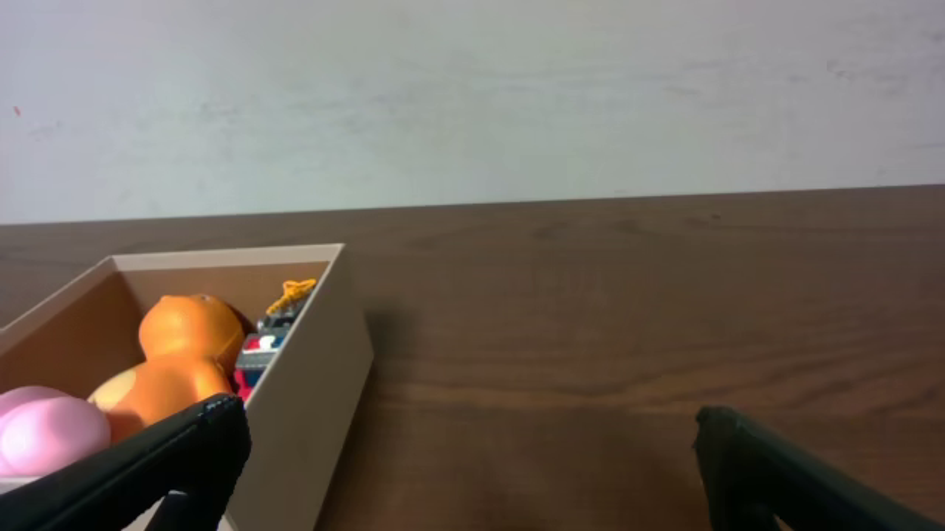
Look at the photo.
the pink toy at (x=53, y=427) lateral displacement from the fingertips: Left by 0.19 m.
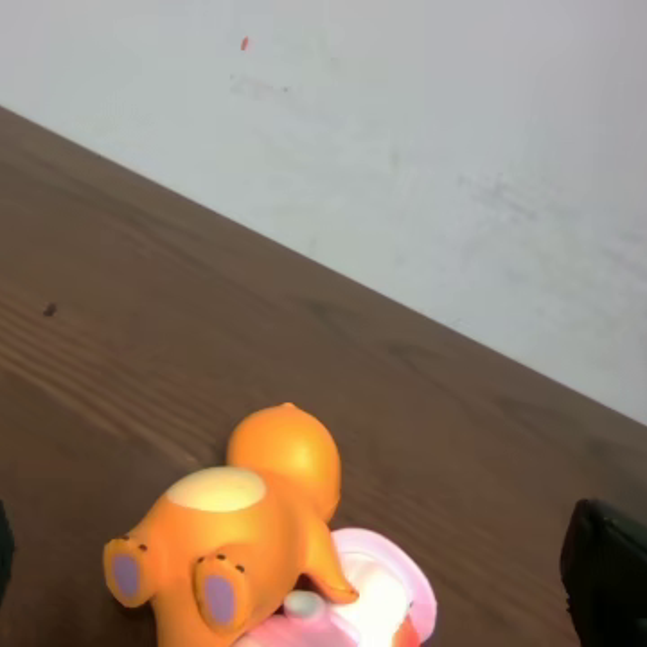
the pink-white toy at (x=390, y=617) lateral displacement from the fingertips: Right by 0.05 m.
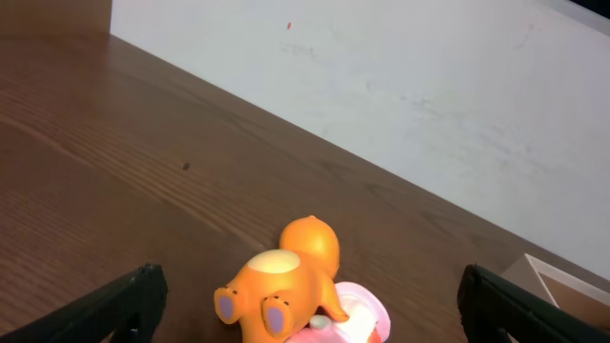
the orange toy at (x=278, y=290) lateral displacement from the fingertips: Left by 0.02 m.
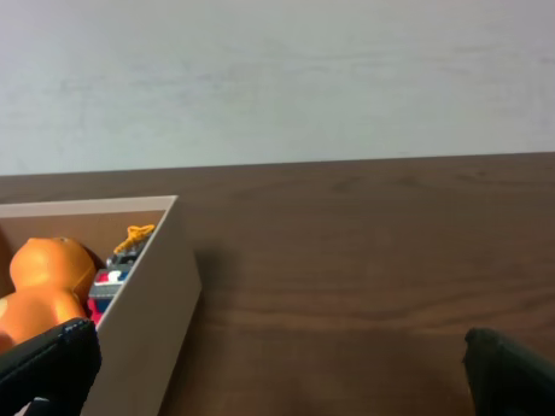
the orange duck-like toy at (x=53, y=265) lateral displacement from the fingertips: Left by 0.19 m.
